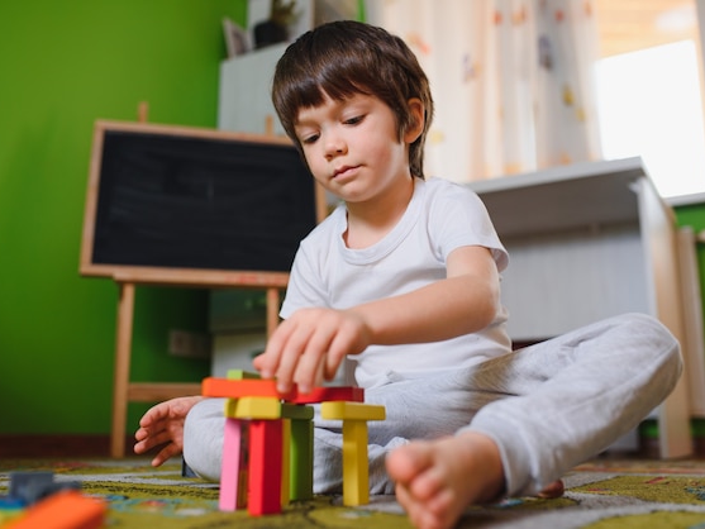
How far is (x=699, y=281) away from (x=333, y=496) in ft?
5.68

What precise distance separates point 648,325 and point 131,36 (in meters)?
1.97

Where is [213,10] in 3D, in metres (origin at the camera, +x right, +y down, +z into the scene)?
(-0.51, -0.94, 2.54)

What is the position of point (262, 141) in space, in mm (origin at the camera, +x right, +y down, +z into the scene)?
(-268, -368, 2053)

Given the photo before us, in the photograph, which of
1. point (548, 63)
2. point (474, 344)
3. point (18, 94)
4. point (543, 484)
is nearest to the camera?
point (543, 484)

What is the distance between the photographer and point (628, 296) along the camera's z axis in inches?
79.2

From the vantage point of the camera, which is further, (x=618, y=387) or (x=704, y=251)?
(x=704, y=251)

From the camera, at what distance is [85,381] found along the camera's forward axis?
1.91 m

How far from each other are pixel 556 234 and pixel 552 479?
1677 millimetres

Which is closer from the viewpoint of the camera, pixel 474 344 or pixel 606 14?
pixel 474 344

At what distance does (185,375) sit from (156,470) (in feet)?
3.59

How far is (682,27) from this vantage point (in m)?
2.39

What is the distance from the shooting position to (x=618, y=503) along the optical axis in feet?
2.16

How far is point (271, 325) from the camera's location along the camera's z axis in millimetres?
1868

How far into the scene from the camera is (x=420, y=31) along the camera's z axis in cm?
255

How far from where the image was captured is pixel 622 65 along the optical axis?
2.48m

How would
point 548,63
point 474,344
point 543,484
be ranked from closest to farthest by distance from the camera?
point 543,484 → point 474,344 → point 548,63

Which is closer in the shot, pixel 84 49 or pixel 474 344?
pixel 474 344

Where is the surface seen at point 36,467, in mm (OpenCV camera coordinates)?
(-543, 348, 1172)

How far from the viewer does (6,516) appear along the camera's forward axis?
0.44m

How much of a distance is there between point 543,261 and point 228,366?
1.02 metres

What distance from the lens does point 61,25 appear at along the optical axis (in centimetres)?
196

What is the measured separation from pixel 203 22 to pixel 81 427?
1.47 metres
